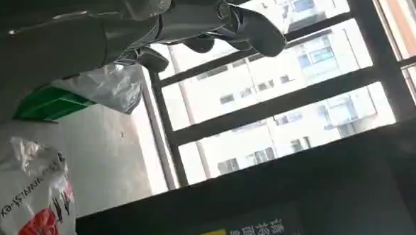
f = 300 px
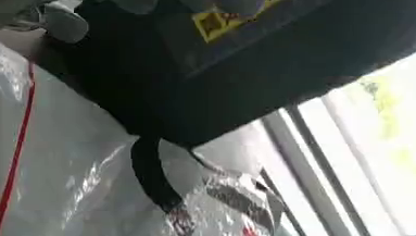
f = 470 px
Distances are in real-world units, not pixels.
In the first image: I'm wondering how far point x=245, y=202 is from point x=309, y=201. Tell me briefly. About 6.6 cm apart.
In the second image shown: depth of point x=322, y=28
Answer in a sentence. The depth is 30.2 cm.
